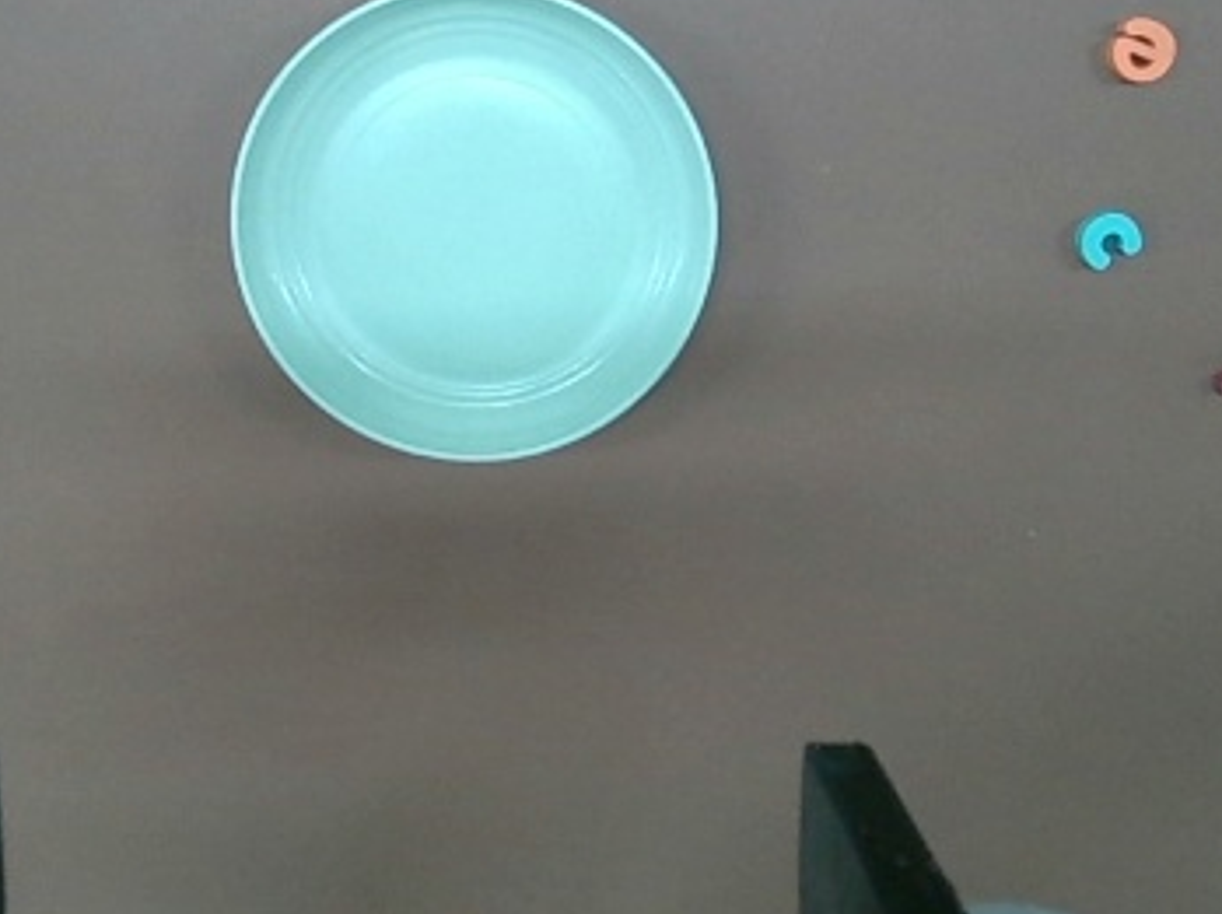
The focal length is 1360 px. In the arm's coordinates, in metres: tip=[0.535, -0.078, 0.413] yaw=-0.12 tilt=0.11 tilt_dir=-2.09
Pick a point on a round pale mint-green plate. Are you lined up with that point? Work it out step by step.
Round pale mint-green plate: at (474, 218)
Where the gripper would land: (508, 221)
Error right in the image: about -0.014 m
Error up in the image: about 0.002 m
Image right, in the arm's axes = (cos(yaw), sin(yaw)) = (cos(-0.12), sin(-0.12)) = (0.993, -0.120)
Image up, in the arm's axes = (-sin(yaw), cos(yaw)) = (0.120, 0.993)
Move = error right * image right + error up * image up = -0.014 * (0.993, -0.120) + 0.002 * (0.120, 0.993) = (-0.014, 0.004) m
Goal = tip + move = (0.535, -0.078) + (-0.014, 0.004) = (0.521, -0.074) m
Length of the move = sqrt((-0.014)^2 + 0.004^2) = 0.015 m
Lined up (within 0.02 m)? 0.015 < 0.02, so yes
